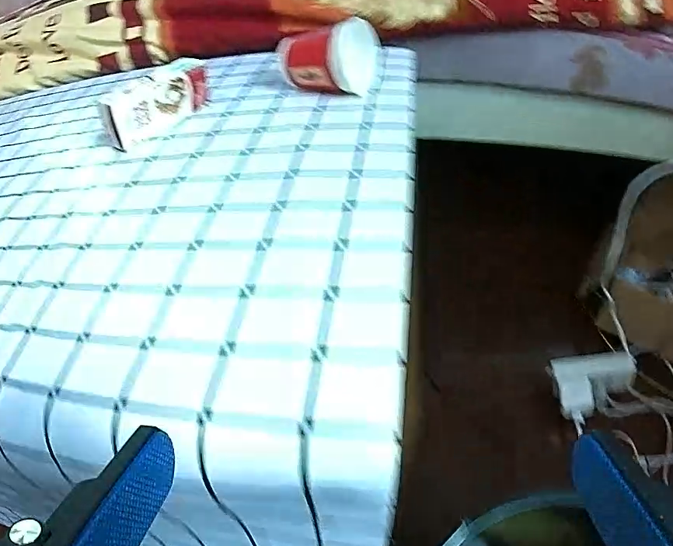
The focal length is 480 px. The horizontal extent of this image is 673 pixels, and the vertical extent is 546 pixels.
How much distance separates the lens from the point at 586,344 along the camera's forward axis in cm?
71.6

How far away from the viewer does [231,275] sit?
262mm

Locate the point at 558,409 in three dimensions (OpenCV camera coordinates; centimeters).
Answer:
(33.1, 20.4, 63.9)

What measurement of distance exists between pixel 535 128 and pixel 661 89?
0.726 ft

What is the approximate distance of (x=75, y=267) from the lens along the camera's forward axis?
28.6cm

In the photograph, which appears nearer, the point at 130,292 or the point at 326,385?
the point at 326,385

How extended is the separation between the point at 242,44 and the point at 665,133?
26.51 inches

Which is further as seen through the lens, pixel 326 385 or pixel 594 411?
pixel 594 411

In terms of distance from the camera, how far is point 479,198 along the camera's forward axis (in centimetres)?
102.7

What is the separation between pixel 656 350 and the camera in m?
0.659

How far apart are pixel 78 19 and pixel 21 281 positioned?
1.830 ft

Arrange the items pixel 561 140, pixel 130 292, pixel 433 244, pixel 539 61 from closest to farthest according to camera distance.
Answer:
pixel 130 292 < pixel 539 61 < pixel 561 140 < pixel 433 244

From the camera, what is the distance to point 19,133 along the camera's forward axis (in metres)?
0.506

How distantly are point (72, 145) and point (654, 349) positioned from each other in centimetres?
87.9

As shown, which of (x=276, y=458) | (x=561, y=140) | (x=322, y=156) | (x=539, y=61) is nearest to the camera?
(x=276, y=458)

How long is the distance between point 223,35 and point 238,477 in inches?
23.18

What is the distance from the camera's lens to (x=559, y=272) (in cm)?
84.5

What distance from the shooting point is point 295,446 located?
0.610 ft

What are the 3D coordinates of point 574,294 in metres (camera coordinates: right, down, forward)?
(0.436, 0.038, 0.799)

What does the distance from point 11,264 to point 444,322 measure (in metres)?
0.650

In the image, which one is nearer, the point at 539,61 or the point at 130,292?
the point at 130,292

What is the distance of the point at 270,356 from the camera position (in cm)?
21.8

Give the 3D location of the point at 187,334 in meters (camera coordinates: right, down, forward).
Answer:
(-0.076, 0.031, 0.233)
